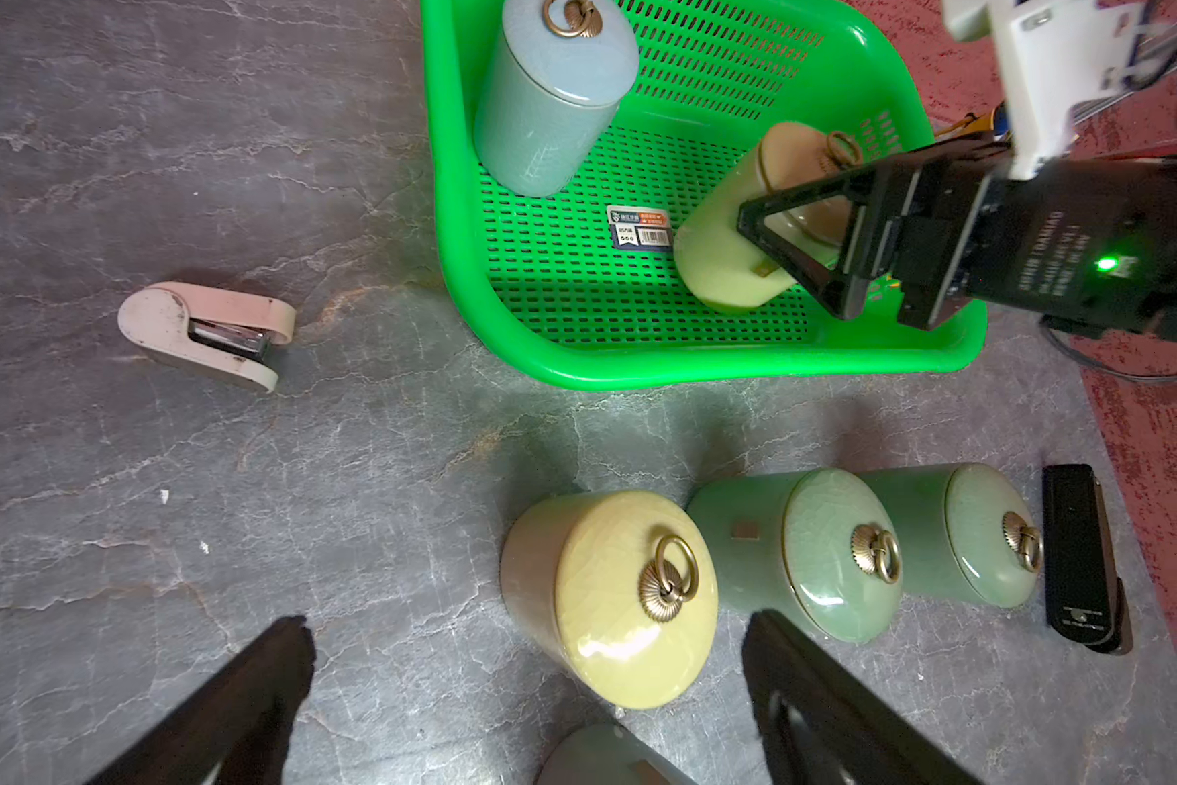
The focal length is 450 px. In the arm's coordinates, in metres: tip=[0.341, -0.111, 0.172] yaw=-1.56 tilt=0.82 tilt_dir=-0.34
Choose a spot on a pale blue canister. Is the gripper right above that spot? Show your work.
Pale blue canister: at (566, 56)
Going straight down, the gripper lands at: (423, 568)
Error right in the image ≈ 0.046 m
Error up in the image ≈ 0.237 m
Image right, in the arm's axes = (cos(yaw), sin(yaw)) = (cos(-1.56), sin(-1.56)) = (0.011, -1.000)
Image up, in the arm's axes = (-sin(yaw), cos(yaw)) = (1.000, 0.011)
Move = error right × image right + error up × image up = 0.046 × (0.011, -1.000) + 0.237 × (1.000, 0.011) = (0.238, -0.043) m
Target = tip + move = (0.341, -0.111) + (0.238, -0.043) = (0.579, -0.154) m
Distance to move = √(0.238² + (-0.043)²) = 0.242 m
Lined up (within 0.02 m)? 0.242 ≥ 0.02, so no
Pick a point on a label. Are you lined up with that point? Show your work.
Label: at (637, 226)
Going straight down, the gripper lands at: (423, 568)
Error right in the image ≈ 0.146 m
Error up in the image ≈ 0.222 m
Image right, in the arm's axes = (cos(yaw), sin(yaw)) = (cos(-1.56), sin(-1.56)) = (0.011, -1.000)
Image up, in the arm's axes = (-sin(yaw), cos(yaw)) = (1.000, 0.011)
Move = error right × image right + error up × image up = 0.146 × (0.011, -1.000) + 0.222 × (1.000, 0.011) = (0.224, -0.144) m
Target = tip + move = (0.341, -0.111) + (0.224, -0.144) = (0.565, -0.255) m
Distance to move = √(0.224² + (-0.144)²) = 0.266 m
Lined up (within 0.02 m)? 0.266 ≥ 0.02, so no
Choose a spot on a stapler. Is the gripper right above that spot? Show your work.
Stapler: at (208, 330)
Going straight down, the gripper lands at: (423, 568)
Error right in the image ≈ -0.109 m
Error up in the image ≈ 0.105 m
Image right, in the arm's axes = (cos(yaw), sin(yaw)) = (cos(-1.56), sin(-1.56)) = (0.011, -1.000)
Image up, in the arm's axes = (-sin(yaw), cos(yaw)) = (1.000, 0.011)
Move = error right × image right + error up × image up = -0.109 × (0.011, -1.000) + 0.105 × (1.000, 0.011) = (0.104, 0.110) m
Target = tip + move = (0.341, -0.111) + (0.104, 0.110) = (0.445, -0.001) m
Distance to move = √(0.104² + 0.110²) = 0.151 m
Lined up (within 0.02 m)? 0.151 ≥ 0.02, so no
